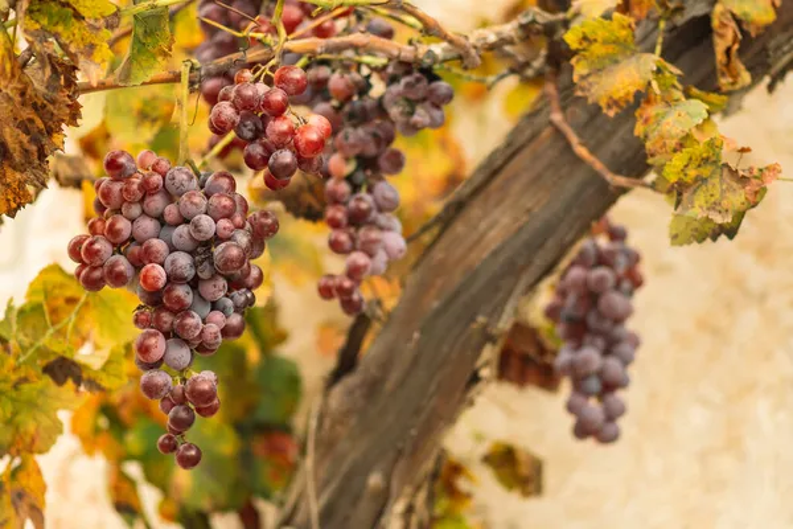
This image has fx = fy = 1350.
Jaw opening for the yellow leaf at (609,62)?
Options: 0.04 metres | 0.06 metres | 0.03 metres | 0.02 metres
0.06 metres
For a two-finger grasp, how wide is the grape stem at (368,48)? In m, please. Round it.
0.01 metres.
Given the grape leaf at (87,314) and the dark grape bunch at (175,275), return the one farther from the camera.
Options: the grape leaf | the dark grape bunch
the grape leaf
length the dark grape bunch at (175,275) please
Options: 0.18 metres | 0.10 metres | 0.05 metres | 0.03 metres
0.18 metres
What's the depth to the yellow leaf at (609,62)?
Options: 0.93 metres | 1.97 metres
0.93 metres
